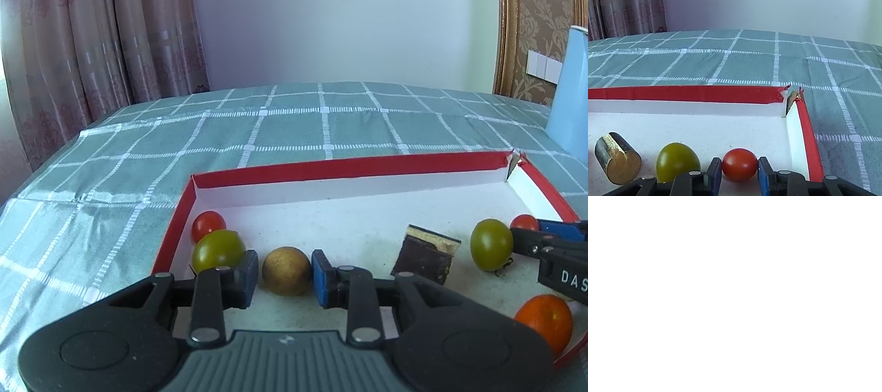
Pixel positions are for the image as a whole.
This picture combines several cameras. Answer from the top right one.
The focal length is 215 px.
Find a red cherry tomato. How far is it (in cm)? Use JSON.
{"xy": [739, 164], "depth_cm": 13.6}
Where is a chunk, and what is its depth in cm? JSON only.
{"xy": [617, 162], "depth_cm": 15.0}
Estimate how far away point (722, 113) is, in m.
0.239
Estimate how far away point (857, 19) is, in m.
0.817
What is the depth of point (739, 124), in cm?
22.8
